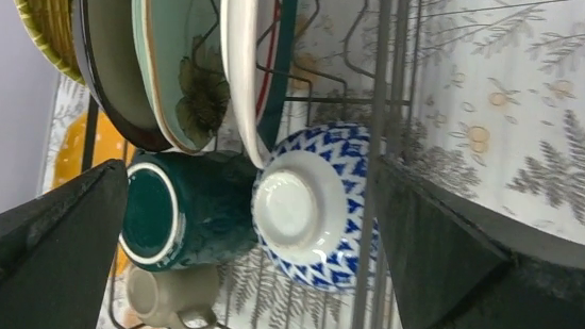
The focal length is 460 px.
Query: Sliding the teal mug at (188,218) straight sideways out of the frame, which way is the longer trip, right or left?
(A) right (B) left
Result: (A) right
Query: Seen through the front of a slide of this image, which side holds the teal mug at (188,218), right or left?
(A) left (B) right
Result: (A) left
